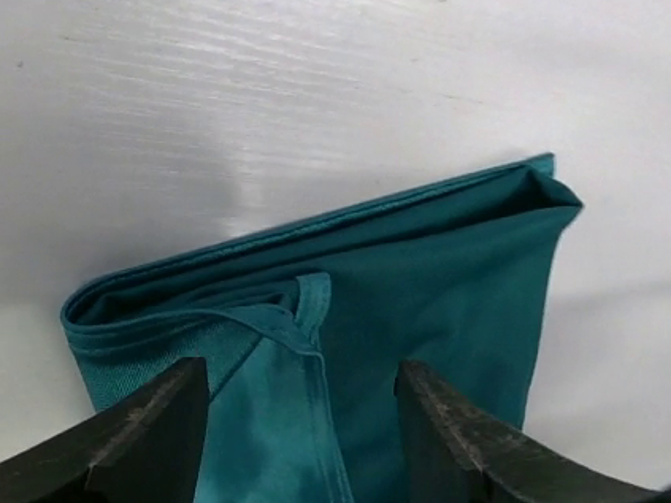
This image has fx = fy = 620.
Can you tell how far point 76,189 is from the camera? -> 5.9 in
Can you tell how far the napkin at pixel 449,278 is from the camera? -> 8.5 in
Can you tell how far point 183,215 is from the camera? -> 6.5 in
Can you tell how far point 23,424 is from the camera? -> 6.7 in
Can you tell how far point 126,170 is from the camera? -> 6.0 in
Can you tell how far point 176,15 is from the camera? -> 5.7 in
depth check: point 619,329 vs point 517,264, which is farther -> point 619,329
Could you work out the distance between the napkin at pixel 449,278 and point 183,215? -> 3.8 in
